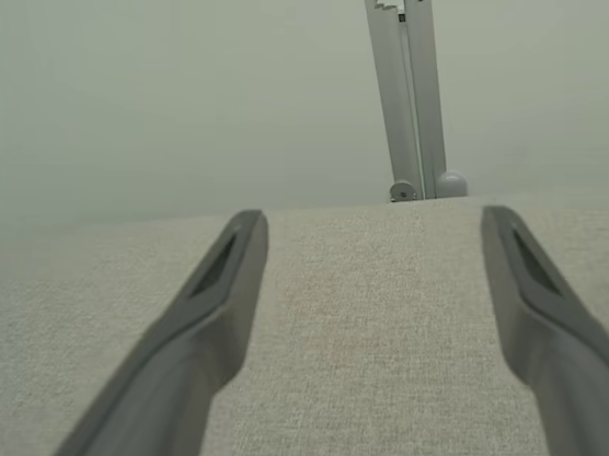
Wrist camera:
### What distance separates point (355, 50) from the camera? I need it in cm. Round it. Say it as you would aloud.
sixty-four centimetres

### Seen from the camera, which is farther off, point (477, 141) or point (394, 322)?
point (477, 141)

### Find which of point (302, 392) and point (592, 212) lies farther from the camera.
point (592, 212)

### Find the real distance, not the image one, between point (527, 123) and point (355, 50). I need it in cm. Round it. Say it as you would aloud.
twenty-three centimetres

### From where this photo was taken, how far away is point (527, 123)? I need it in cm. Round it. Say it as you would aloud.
sixty-four centimetres

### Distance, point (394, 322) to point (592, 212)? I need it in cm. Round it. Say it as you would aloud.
seventeen centimetres

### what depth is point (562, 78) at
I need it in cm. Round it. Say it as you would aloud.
sixty centimetres

